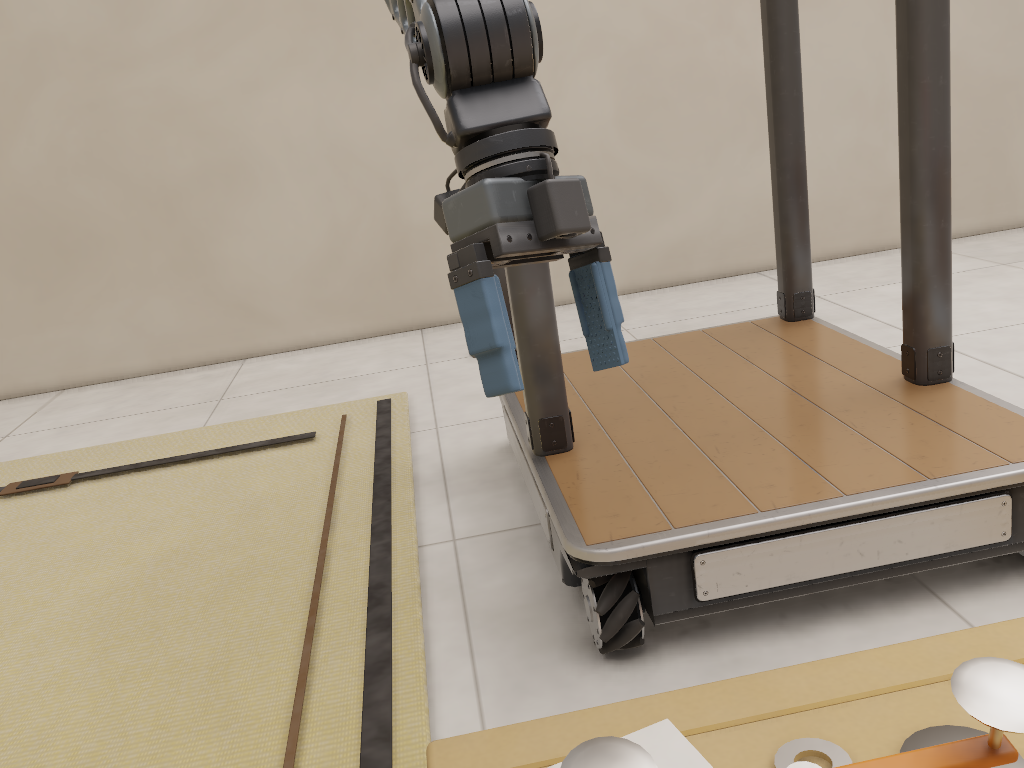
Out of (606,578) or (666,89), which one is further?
(666,89)

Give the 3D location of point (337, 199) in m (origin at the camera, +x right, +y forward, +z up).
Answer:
(-0.474, 2.491, 0.502)

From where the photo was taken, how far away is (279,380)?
7.516ft

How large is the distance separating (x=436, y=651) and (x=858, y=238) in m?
2.150

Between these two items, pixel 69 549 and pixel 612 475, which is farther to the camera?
pixel 69 549

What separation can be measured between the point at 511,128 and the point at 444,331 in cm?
196.9

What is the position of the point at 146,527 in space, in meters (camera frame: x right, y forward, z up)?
(-0.579, 1.451, -0.227)

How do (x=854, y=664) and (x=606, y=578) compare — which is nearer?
(x=854, y=664)

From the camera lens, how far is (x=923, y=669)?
0.777m

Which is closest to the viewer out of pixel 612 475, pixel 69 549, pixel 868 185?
pixel 612 475

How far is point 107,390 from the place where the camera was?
2.457 meters

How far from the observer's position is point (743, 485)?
3.229 ft

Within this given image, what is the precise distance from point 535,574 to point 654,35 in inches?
71.47

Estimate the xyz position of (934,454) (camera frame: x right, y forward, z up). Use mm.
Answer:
(456, 989, -76)

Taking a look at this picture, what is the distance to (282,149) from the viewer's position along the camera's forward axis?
243.9 centimetres

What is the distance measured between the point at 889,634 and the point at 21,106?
235.5 cm

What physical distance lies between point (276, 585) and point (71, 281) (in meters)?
1.630

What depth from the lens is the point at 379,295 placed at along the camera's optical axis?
2575 millimetres

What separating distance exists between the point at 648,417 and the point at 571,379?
242 mm

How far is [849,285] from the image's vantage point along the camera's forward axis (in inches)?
93.82

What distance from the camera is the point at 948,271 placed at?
3.780 feet

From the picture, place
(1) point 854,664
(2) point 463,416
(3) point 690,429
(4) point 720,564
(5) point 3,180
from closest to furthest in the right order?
1. (1) point 854,664
2. (4) point 720,564
3. (3) point 690,429
4. (2) point 463,416
5. (5) point 3,180

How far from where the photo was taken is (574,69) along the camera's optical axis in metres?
2.479
